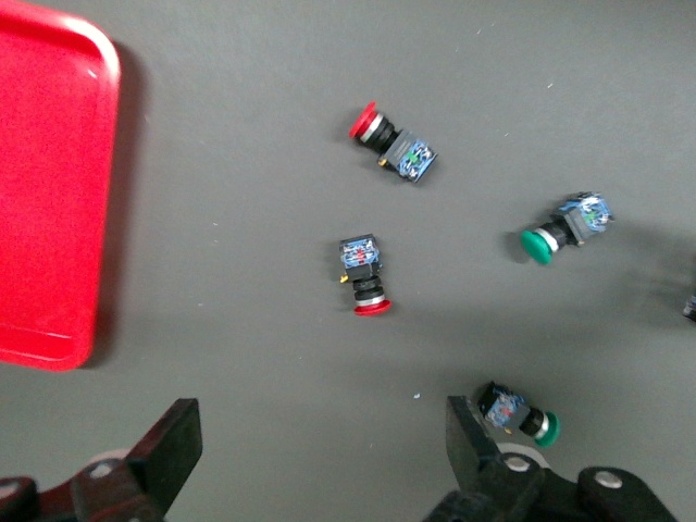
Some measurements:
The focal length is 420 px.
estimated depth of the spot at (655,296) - 0.44 meters
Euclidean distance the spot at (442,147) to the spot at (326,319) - 0.21 meters
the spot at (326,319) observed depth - 0.44 meters
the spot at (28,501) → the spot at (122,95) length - 0.39 meters
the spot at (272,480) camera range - 0.49 meters
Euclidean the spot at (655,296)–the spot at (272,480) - 0.47 meters
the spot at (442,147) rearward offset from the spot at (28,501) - 0.31 meters
